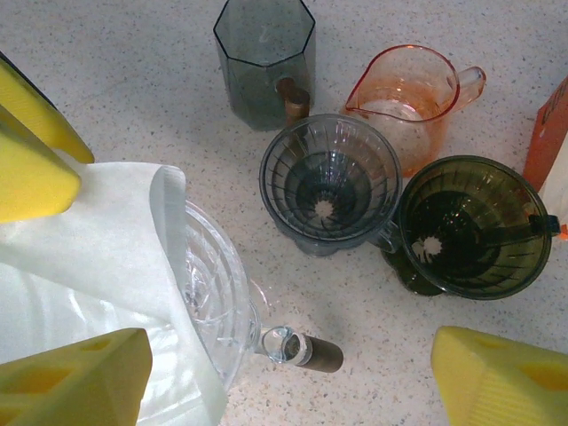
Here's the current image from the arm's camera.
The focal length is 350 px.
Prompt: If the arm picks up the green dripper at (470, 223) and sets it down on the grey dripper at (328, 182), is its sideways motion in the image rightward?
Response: no

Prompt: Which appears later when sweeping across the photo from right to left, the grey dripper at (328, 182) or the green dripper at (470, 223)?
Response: the grey dripper

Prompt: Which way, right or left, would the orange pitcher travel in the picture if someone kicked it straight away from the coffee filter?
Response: right

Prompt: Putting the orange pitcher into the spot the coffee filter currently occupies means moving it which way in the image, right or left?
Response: left

